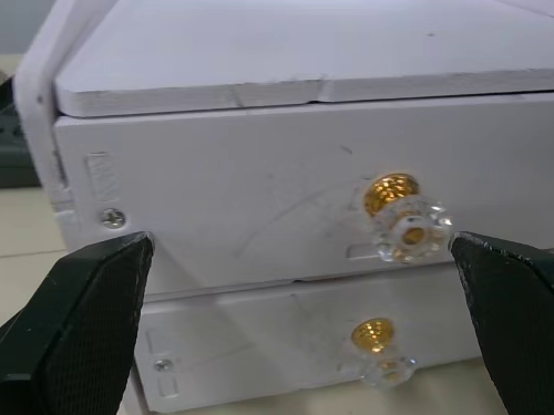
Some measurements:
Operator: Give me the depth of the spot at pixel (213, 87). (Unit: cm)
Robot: 8.6 centimeters
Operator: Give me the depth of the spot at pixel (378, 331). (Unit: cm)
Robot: 13.3 centimeters
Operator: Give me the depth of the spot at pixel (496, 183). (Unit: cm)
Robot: 10.9 centimeters
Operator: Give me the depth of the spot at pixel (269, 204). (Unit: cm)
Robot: 10.0 centimeters
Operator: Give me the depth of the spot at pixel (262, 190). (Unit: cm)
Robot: 9.8 centimeters
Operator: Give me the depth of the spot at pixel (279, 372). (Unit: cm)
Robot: 14.1 centimeters
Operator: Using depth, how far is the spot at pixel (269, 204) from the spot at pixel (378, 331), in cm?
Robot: 6.0 centimeters
